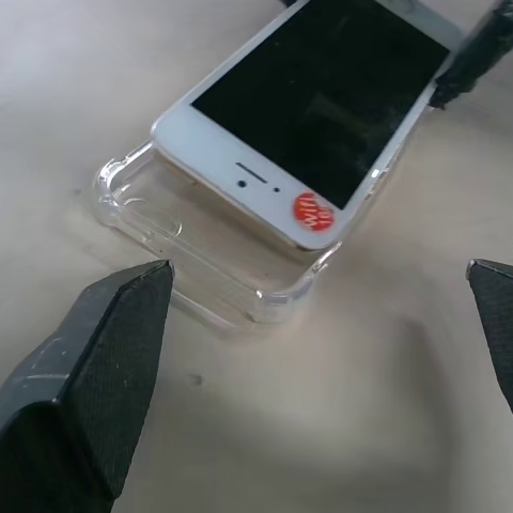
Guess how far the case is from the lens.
about 11.0cm
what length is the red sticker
about 1.2cm
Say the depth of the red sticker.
about 11.1cm
